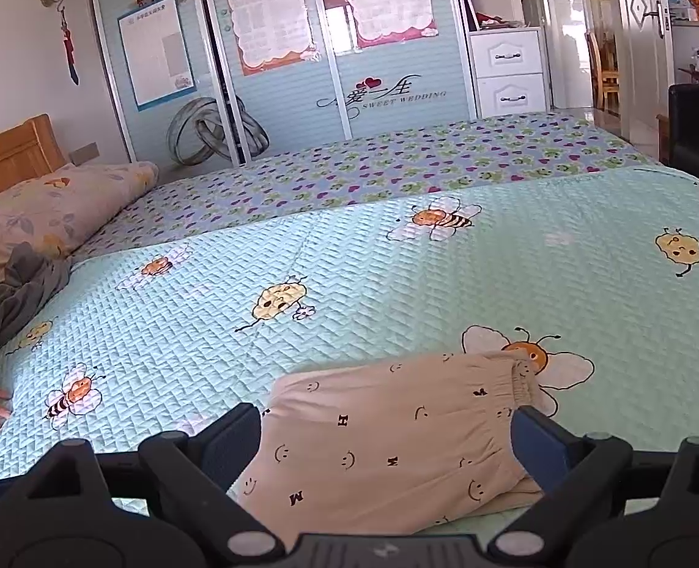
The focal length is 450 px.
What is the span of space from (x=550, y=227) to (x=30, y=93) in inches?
94.34

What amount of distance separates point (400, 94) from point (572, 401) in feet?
7.394

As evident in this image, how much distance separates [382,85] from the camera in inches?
90.64

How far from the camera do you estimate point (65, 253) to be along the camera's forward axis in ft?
4.057

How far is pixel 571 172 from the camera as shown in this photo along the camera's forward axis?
87.1 centimetres

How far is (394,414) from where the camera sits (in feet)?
1.256

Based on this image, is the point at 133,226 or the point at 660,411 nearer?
the point at 660,411

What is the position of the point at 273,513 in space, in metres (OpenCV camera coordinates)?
(-0.060, 0.171, 0.309)

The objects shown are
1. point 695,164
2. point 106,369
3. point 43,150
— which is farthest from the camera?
point 43,150

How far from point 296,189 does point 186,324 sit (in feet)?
2.023

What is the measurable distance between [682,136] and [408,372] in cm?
158.6

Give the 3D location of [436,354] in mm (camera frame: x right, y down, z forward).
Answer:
(84, 68, 431)

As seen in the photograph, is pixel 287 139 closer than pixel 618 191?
No

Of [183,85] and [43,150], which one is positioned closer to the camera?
[43,150]

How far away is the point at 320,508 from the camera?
1.002 feet

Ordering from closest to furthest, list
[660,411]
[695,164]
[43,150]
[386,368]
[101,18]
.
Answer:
[660,411], [386,368], [695,164], [43,150], [101,18]

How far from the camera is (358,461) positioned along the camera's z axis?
344mm

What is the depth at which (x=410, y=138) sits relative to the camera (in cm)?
143.9

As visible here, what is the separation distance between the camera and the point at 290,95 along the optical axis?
94.25 inches

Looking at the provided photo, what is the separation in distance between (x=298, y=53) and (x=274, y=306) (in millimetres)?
2094

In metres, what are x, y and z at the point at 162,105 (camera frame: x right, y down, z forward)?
(-1.142, -1.077, 2.456)

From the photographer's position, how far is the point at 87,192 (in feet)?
4.633

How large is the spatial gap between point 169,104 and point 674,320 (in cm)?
274.4
